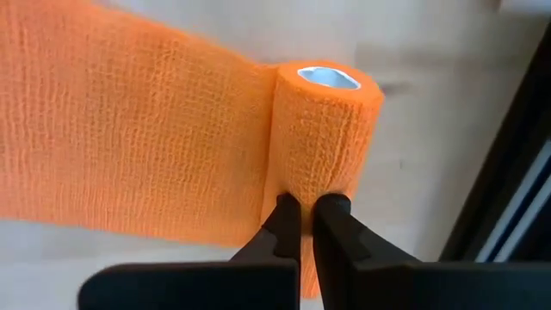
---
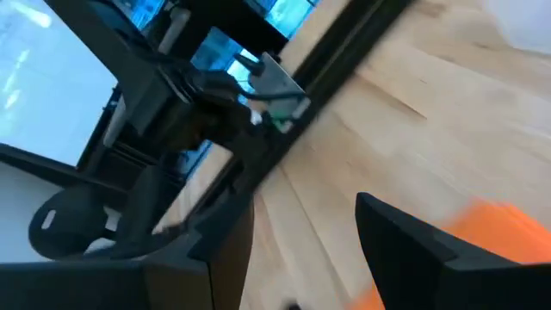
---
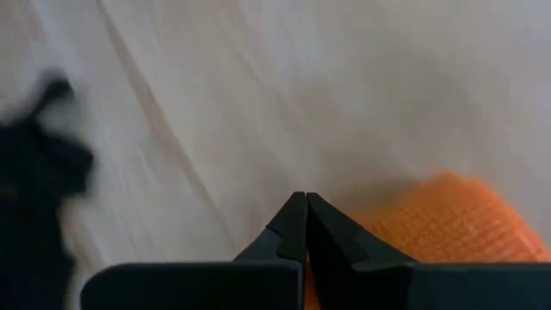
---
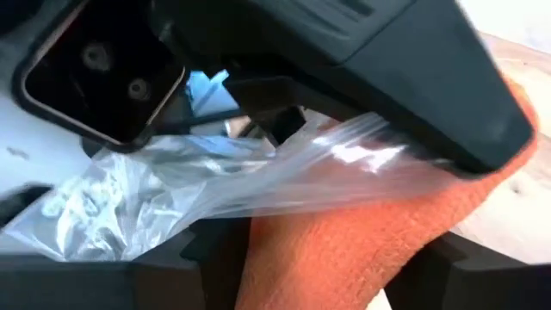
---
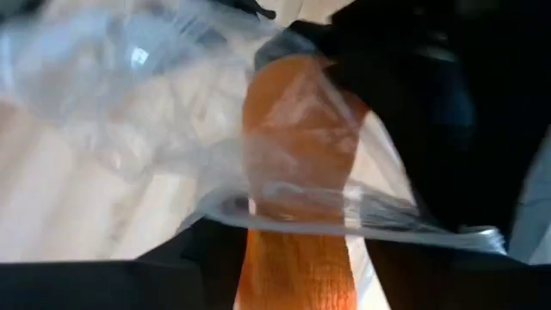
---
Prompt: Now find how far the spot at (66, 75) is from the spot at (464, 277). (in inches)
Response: 19.8

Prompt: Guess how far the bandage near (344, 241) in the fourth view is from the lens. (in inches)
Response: 2.9

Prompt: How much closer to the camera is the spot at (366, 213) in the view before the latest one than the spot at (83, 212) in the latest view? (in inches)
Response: 11.4

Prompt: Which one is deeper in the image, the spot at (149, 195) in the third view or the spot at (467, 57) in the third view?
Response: spot at (149, 195) in the third view

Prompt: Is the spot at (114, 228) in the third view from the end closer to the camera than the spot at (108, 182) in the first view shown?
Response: No

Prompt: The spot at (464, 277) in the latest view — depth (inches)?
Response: 2.1

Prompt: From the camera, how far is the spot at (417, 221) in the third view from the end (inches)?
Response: 4.0

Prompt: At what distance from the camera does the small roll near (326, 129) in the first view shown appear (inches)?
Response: 3.5

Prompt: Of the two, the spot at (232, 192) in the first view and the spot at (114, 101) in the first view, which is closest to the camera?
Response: spot at (114, 101) in the first view

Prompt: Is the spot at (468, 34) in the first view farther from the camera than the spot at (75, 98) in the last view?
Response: No

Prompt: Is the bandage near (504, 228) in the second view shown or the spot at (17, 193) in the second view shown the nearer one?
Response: bandage near (504, 228) in the second view shown

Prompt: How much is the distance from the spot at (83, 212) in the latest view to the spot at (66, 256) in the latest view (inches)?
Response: 2.2

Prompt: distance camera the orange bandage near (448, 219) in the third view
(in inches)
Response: 3.9

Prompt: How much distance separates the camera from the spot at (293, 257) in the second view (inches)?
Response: 10.1

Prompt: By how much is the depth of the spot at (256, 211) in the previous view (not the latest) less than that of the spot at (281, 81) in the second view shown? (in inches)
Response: 11.1

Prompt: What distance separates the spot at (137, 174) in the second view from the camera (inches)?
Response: 97.2

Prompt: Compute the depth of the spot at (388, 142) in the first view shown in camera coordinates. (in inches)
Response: 5.1

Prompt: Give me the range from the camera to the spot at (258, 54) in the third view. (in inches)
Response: 5.5

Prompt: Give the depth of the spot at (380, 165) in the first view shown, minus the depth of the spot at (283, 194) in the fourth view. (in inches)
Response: 2.2

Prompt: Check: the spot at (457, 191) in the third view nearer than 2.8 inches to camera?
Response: No

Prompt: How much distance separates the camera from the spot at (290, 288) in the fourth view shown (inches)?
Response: 2.9

